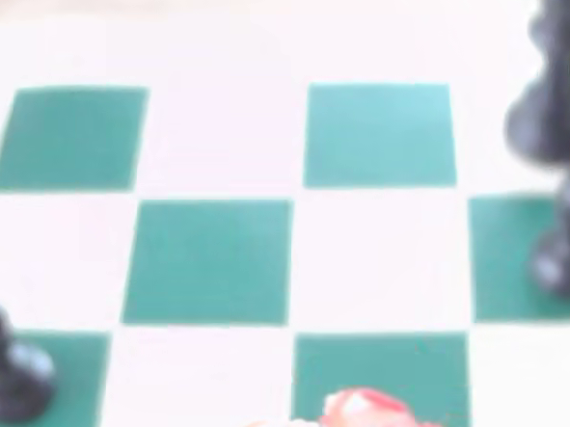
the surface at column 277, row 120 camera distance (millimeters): 289
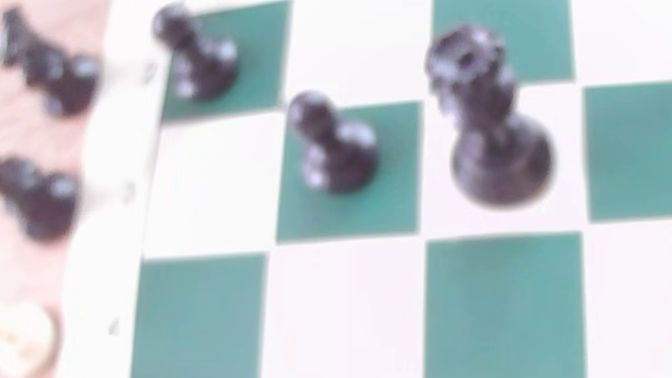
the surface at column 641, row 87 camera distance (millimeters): 231
